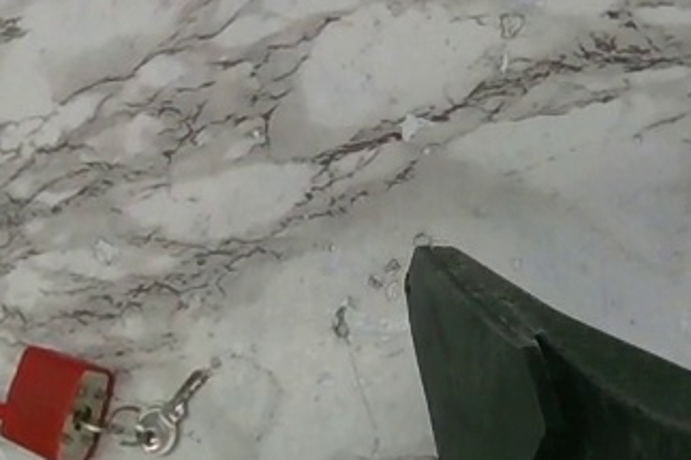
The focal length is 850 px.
[request] quick check: the lock left or right of the tool tip
[reply] From what I can see, left.
[request] Tell me the along-axis distance from the gripper's tips to the lock. A rough figure will do.
[reply] Around 4 centimeters to go.
